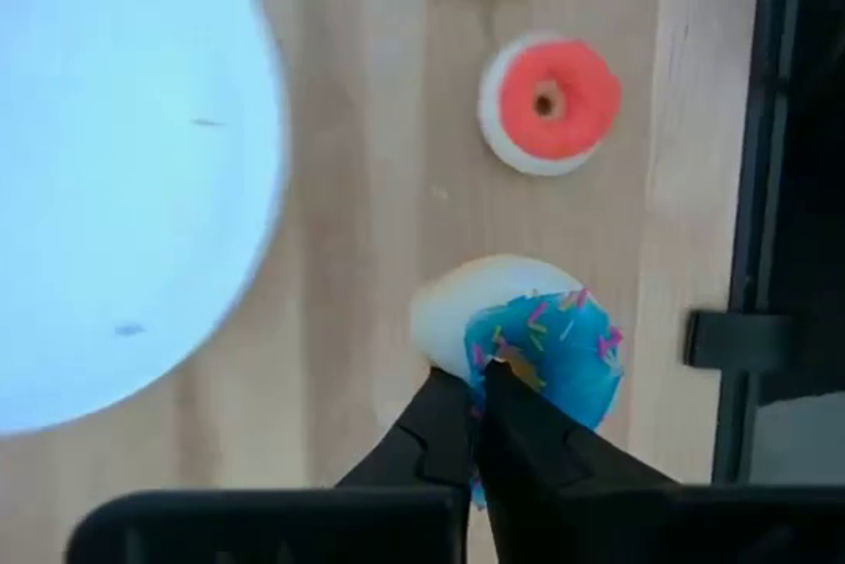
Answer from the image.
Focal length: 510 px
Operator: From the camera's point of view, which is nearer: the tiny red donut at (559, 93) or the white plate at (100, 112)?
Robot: white plate
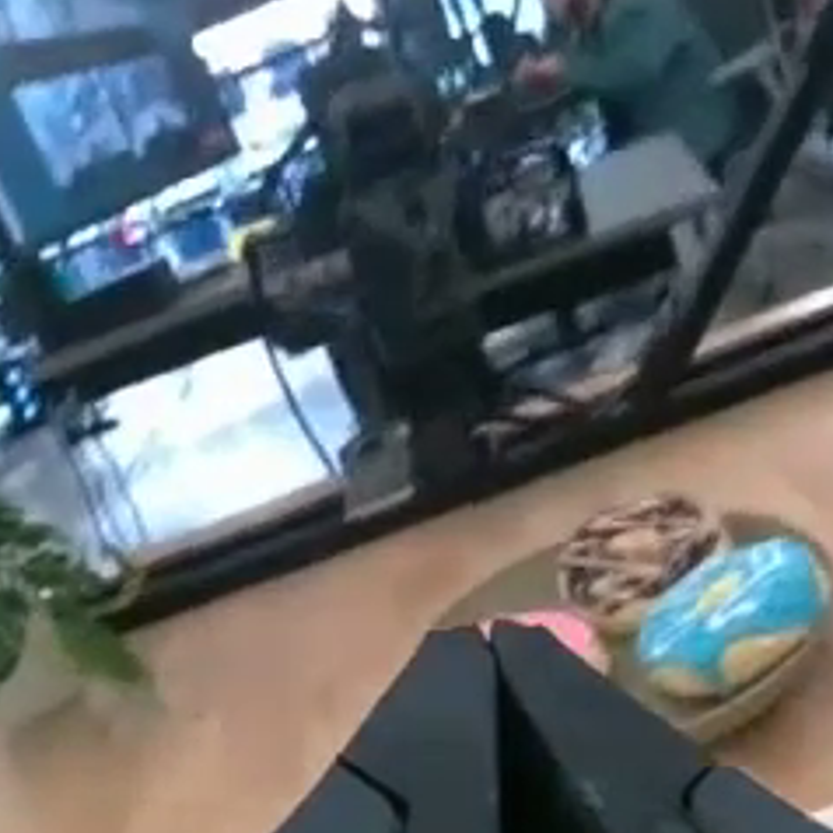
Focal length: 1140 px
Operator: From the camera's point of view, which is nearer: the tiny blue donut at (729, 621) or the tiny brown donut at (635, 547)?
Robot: tiny blue donut
